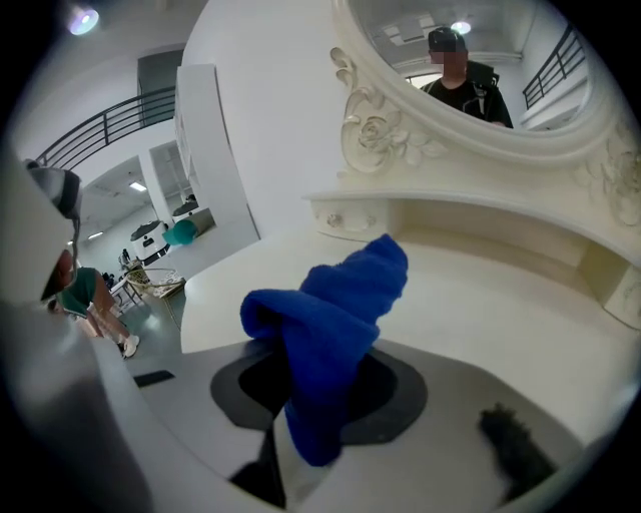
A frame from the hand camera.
[INFO] camera range to the point at (294, 266): 24.7 cm
[INFO] camera depth of the point at (409, 328): 11.7 cm
[INFO] depth reading for the cloth at (336, 326): 5.1 cm
